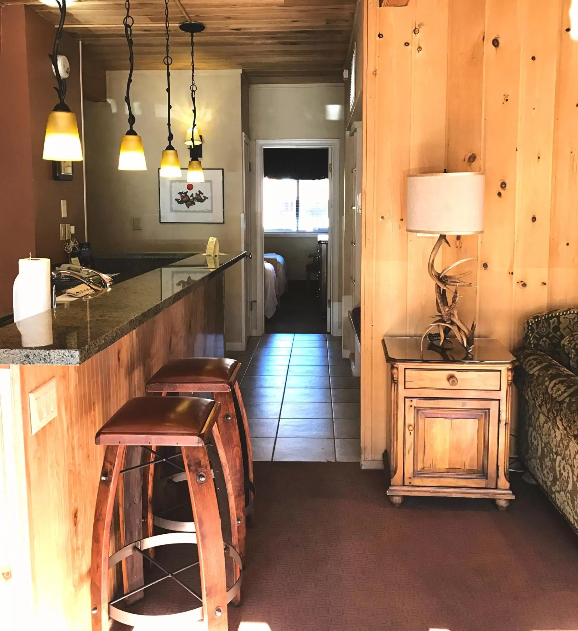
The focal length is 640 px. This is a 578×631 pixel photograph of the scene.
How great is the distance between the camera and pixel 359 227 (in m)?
4.76

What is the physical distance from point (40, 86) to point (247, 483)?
3148mm

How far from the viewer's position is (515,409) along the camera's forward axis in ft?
11.0

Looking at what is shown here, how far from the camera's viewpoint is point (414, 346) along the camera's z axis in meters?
3.12

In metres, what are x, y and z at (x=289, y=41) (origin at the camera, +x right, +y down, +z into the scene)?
(0.00, -2.18, 5.07)

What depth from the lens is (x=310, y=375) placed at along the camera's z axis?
5.38m

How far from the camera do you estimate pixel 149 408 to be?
1.85 m

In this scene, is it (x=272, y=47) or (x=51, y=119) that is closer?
(x=51, y=119)

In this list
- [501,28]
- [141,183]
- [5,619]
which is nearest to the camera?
[5,619]

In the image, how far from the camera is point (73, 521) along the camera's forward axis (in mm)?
1901

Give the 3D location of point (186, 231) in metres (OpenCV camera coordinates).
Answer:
(-1.01, -0.84, 6.32)

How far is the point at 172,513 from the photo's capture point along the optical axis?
285 centimetres

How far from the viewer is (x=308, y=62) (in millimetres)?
5754

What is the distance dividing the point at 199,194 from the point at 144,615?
4.86m

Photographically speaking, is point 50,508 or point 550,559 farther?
point 550,559

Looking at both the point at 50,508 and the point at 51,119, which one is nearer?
the point at 50,508

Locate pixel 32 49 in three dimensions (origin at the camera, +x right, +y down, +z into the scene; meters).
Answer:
(-1.69, -1.76, 4.21)

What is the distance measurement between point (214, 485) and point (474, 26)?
256 centimetres

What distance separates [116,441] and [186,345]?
164 cm

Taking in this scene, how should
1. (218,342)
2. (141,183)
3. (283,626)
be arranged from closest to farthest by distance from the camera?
(283,626) < (218,342) < (141,183)

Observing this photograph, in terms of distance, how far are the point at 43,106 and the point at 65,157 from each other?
2220mm

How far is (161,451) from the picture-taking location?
9.36ft

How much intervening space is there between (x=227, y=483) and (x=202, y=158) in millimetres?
4597
